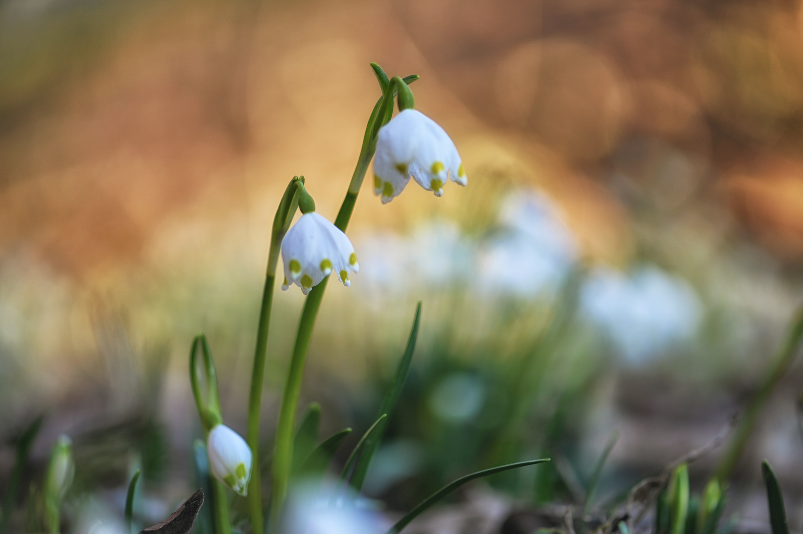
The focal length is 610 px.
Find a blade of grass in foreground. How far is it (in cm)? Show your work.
Position in the image: (388, 405)
Opposite edges: (355, 490), (420, 302)
Span in the image = √((420 − 355)² + (490 − 302)²) = 199 px
Actual span ≈ 5.0 cm
Distance from the camera = focal length × actual span ÷ span in the image = 610 × 5.0 ÷ 199 = 15.3 cm
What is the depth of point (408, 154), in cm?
12.4
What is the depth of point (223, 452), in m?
0.13
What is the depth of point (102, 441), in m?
0.23
